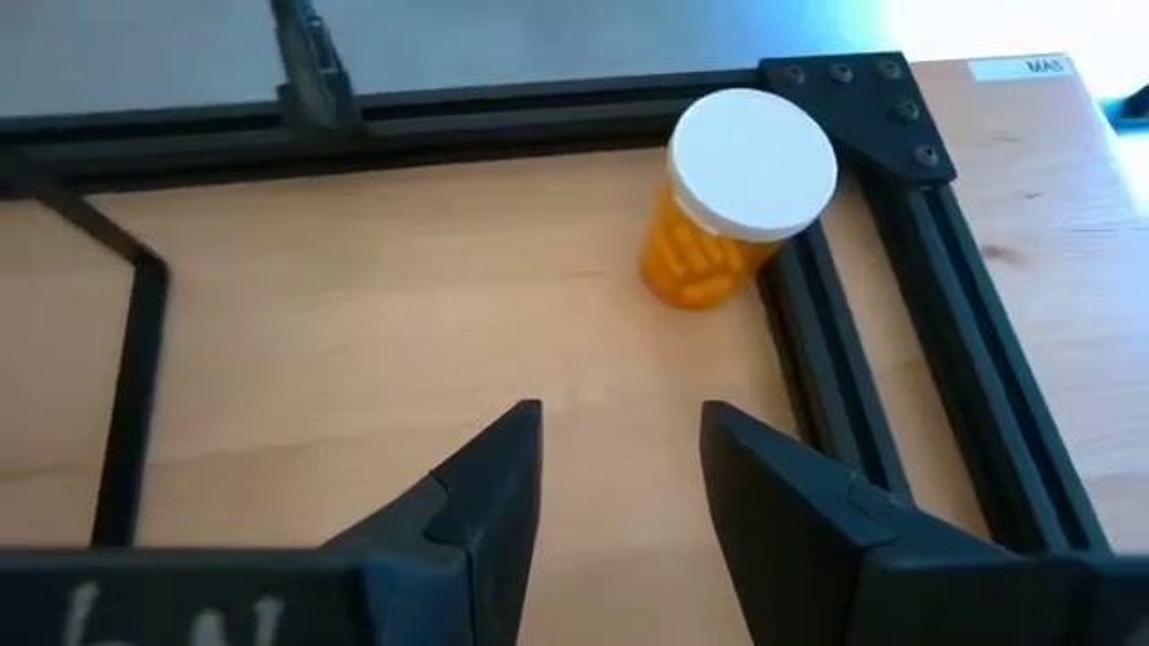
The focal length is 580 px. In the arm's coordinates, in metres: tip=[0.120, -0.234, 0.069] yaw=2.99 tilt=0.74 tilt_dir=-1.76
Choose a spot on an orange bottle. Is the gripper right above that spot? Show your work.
Orange bottle: pixel (736, 200)
Where the gripper would land: (595, 472)
Gap right in the image ≈ 0.034 m
Gap up in the image ≈ 0.061 m
Image right, in the arm's axes = (cos(yaw), sin(yaw)) = (cos(2.99), sin(2.99)) = (-0.989, 0.151)
Image up, in the arm's axes = (-sin(yaw), cos(yaw)) = (-0.151, -0.989)
Move = gap right × image right + gap up × image up = 0.034 × (-0.989, 0.151) + 0.061 × (-0.151, -0.989) = (-0.043, -0.055) m
Goal = tip + move = (0.120, -0.234) + (-0.043, -0.055) = (0.077, -0.289) m
Distance to move = √((-0.043)² + (-0.055)²) = 0.070 m
Lined up (within 0.02 m)? 0.070 ≥ 0.02, so no
